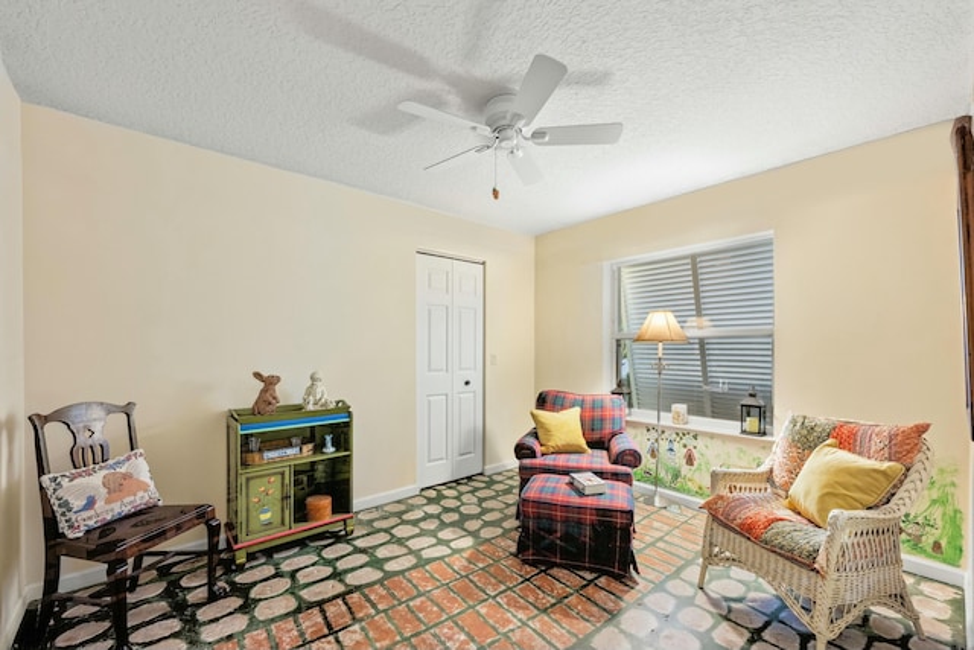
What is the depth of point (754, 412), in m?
3.146
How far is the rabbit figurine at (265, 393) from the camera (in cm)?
267.2
